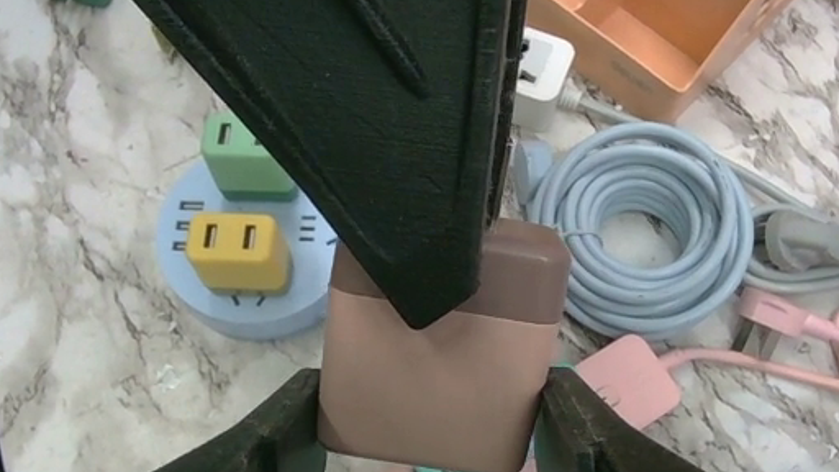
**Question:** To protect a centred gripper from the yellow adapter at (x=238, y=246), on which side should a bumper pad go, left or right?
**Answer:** Left.

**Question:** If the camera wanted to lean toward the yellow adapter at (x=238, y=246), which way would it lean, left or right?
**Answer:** Left.

